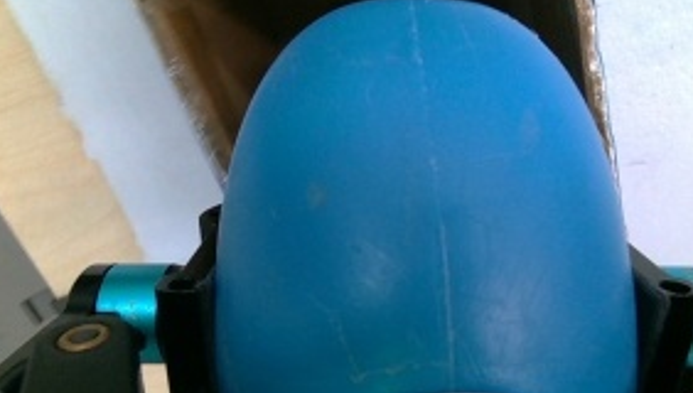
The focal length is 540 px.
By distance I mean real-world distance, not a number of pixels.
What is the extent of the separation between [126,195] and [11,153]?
72 millimetres

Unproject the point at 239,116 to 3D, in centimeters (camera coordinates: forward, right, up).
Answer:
(16.0, -3.1, 2.3)

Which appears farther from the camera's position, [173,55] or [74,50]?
[74,50]

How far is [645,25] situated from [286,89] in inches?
10.61

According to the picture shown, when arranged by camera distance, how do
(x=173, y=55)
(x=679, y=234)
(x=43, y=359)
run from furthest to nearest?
(x=679, y=234), (x=173, y=55), (x=43, y=359)

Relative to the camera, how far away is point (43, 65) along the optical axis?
0.302 meters

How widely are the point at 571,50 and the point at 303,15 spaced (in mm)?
181

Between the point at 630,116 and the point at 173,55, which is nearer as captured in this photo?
the point at 173,55

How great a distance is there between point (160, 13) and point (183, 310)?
0.075m

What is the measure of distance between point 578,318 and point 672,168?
28.6cm

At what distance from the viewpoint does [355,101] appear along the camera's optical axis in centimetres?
7.7

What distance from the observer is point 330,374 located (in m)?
0.067

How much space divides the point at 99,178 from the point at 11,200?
0.061m

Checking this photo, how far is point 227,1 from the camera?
0.194 m

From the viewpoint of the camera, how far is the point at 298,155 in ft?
0.251

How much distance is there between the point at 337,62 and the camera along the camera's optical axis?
0.265ft

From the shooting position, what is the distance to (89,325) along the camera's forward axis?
0.075 m

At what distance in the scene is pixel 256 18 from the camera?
0.810 feet

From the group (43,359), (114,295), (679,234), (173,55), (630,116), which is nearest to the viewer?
(43,359)

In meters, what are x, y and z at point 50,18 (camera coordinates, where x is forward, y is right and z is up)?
(0.292, -0.158, 0.095)

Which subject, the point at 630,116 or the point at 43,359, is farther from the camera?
the point at 630,116

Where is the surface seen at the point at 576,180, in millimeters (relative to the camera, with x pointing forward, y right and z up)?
(77, 34, 2)

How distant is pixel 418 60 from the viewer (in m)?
0.080
